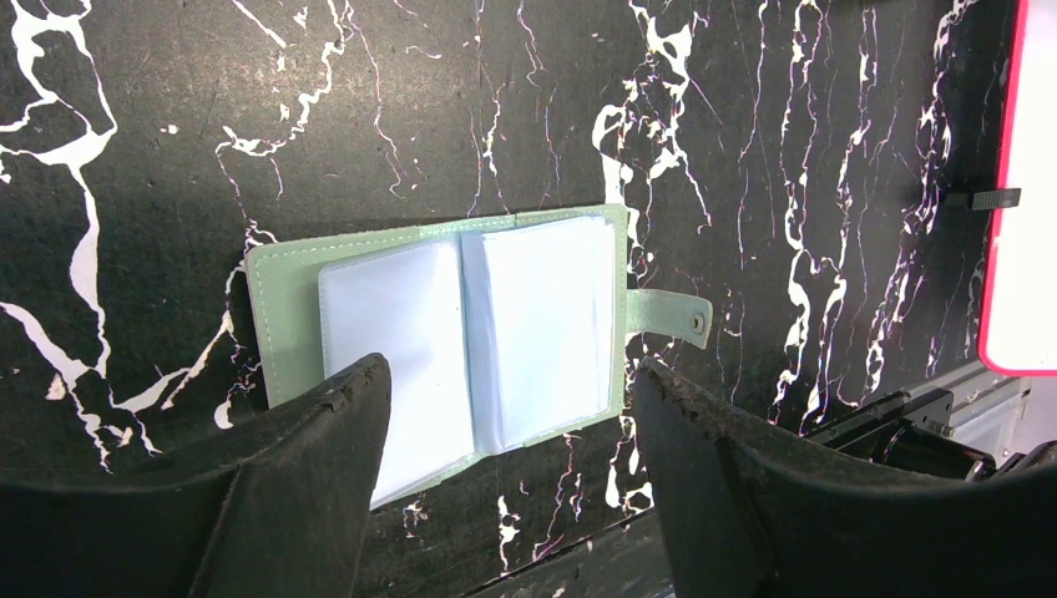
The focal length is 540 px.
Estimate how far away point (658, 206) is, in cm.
25.9
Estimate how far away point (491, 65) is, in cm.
20.2
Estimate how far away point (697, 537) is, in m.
0.097
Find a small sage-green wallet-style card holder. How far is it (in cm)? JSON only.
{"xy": [496, 310], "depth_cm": 21.2}
